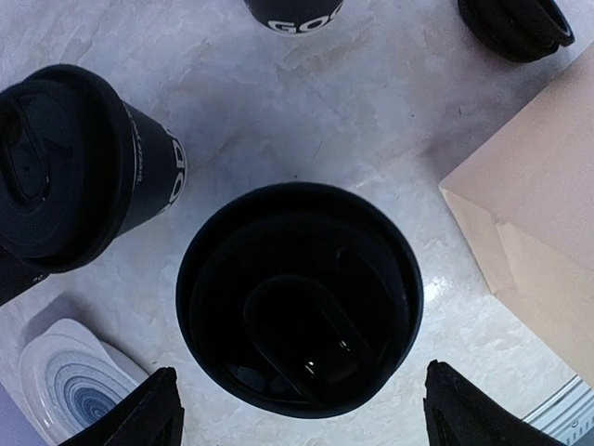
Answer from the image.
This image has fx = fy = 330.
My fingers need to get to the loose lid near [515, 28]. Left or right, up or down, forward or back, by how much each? right by 5.6in, up by 5.3in, forward by 5.2in
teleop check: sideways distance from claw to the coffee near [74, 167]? left by 3.1in
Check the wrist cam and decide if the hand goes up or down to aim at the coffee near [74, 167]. up
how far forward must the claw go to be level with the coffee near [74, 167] ~1.2in
